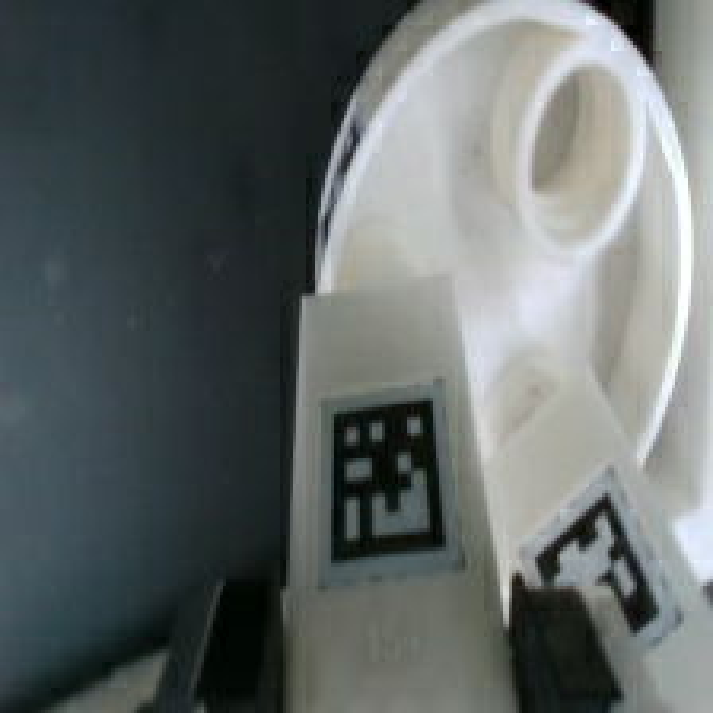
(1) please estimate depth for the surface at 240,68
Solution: 13.9 centimeters
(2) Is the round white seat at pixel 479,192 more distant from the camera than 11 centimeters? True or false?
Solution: True
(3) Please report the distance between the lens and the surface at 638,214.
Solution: 15.0 centimeters
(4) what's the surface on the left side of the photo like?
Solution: it's a plain, dark grey or nearly black surface with a few faint marks.
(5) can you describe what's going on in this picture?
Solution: a close-up shows a round white plastic part with a raised rim and a hollow tube, plus two pale bar-shaped pieces carrying black and white square markers. dark gripper fingers are at the bottom, on either side of the middle bar. the left side is a plain dark surface.
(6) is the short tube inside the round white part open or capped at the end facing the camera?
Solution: open at that end
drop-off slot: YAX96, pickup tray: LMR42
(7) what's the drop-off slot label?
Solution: the drop-off slot is YAX96.
